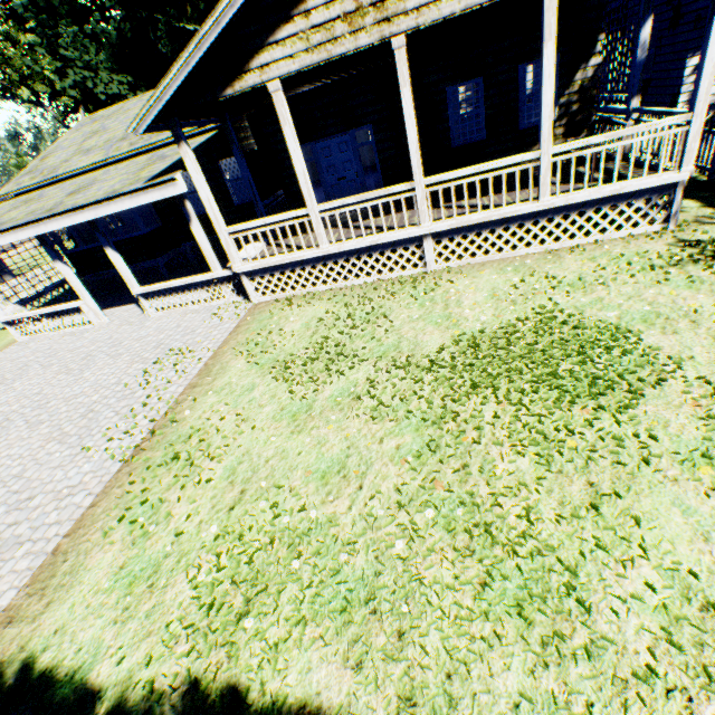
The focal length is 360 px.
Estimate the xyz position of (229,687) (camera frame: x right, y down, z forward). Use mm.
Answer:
(-1062, 2741, 2969)

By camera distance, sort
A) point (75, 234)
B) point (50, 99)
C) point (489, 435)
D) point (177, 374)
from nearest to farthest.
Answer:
point (489, 435), point (177, 374), point (75, 234), point (50, 99)

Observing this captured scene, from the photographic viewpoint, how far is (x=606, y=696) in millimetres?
2400

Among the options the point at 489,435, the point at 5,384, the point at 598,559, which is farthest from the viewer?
the point at 5,384

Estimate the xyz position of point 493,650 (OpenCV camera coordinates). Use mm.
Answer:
(1040, 2246, 2738)

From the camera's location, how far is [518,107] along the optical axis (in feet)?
34.9

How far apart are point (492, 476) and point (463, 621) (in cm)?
144

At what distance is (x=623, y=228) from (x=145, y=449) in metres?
10.3

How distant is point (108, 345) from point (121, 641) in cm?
898

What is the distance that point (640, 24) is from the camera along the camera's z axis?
7.59m

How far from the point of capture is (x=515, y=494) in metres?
3.66

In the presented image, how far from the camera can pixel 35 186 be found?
13055mm

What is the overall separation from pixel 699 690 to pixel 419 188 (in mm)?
8053

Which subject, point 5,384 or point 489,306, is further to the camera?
point 5,384

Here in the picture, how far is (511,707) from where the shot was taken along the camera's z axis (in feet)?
8.10

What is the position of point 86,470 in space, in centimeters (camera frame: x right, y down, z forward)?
(-442, 185, 583)

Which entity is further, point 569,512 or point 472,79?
point 472,79

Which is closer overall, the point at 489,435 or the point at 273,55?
the point at 489,435

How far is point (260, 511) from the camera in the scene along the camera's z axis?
430 cm

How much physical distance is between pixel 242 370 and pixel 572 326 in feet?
19.5

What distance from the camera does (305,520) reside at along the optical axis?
160 inches

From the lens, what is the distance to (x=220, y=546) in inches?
160

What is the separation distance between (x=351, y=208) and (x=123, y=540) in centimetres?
745
